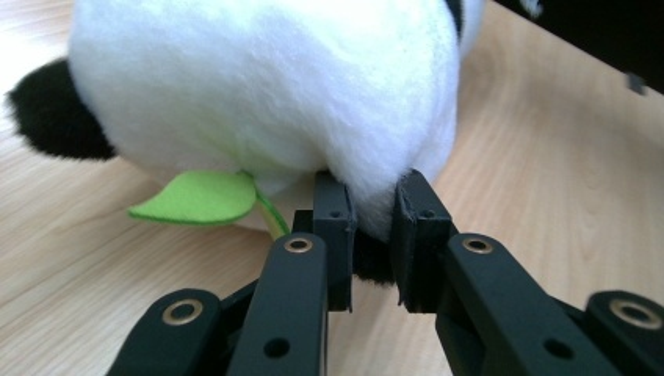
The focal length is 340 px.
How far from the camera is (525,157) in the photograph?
25.8 cm

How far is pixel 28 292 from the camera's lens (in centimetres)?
12.3

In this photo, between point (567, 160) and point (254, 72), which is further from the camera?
point (567, 160)

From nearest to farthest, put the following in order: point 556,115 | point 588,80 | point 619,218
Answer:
point 619,218 → point 556,115 → point 588,80

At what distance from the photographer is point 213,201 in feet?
0.312

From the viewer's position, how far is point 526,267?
19.4 centimetres

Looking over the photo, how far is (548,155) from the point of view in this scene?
268 millimetres

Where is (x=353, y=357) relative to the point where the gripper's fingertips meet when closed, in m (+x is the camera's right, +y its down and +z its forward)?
(-0.001, 0.068, 0.029)

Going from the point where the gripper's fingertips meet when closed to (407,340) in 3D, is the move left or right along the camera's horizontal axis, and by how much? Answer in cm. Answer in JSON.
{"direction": "right", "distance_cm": 2.4}

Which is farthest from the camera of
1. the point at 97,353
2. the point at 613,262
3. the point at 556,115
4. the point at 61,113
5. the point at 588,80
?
the point at 588,80

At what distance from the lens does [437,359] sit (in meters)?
0.149

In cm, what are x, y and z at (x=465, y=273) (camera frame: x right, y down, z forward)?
(2.5, 1.6, 6.3)

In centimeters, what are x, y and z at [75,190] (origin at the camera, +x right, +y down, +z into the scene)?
(-11.4, 0.1, 15.0)

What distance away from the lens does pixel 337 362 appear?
0.137m

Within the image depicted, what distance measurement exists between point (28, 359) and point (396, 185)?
133 mm

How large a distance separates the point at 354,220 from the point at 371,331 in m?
0.088

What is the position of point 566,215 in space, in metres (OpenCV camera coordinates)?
(0.160, 0.019, 0.231)

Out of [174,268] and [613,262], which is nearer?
[174,268]

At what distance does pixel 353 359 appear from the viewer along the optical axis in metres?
0.140

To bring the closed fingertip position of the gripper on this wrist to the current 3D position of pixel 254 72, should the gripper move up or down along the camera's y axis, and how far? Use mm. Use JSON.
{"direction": "up", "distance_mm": 35}

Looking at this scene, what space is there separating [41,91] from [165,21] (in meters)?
0.039

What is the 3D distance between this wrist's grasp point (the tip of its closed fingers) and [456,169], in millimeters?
138

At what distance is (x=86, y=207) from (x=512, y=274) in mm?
163

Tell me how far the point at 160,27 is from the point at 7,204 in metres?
0.109

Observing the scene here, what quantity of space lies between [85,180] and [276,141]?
0.371 ft

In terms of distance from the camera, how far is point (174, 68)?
0.098 meters

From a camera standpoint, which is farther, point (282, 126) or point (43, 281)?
point (43, 281)
